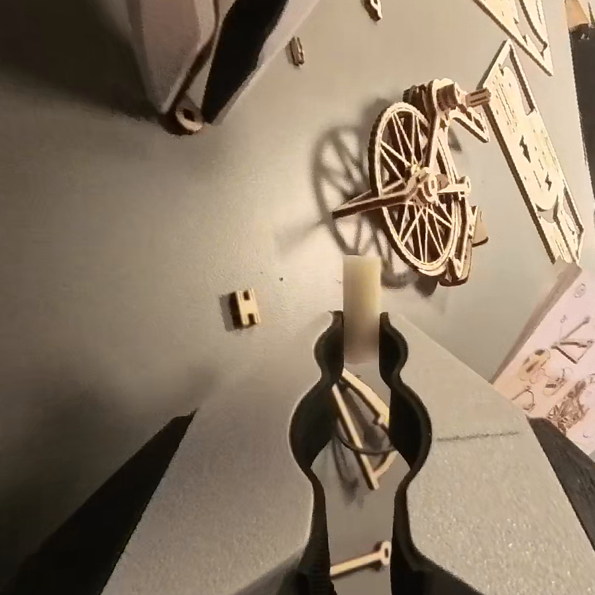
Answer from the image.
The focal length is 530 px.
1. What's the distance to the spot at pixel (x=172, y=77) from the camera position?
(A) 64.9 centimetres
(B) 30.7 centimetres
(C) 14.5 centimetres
(C)
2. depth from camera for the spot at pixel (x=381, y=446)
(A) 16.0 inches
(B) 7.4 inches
(B)
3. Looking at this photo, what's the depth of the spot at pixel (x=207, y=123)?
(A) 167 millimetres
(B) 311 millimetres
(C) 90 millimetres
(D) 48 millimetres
(A)
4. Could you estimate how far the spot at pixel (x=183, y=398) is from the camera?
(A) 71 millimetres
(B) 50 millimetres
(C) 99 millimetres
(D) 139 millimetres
(D)
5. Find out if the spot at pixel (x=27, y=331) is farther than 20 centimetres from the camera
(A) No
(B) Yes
(A)
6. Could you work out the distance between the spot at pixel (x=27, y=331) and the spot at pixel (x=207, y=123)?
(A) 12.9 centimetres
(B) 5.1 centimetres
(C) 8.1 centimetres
(C)
